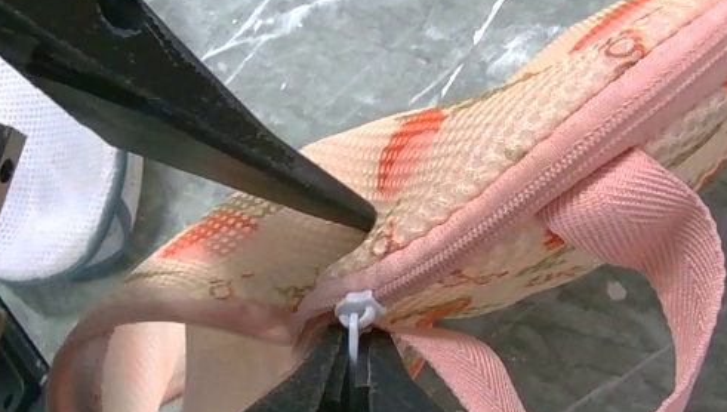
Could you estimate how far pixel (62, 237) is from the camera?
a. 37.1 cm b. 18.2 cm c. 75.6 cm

a

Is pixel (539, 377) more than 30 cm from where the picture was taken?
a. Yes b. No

b

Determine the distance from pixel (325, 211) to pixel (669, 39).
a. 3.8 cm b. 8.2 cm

b

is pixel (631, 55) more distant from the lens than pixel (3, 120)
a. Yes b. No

b

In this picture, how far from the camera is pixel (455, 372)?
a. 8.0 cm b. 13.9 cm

b

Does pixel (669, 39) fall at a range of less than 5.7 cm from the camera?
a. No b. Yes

a

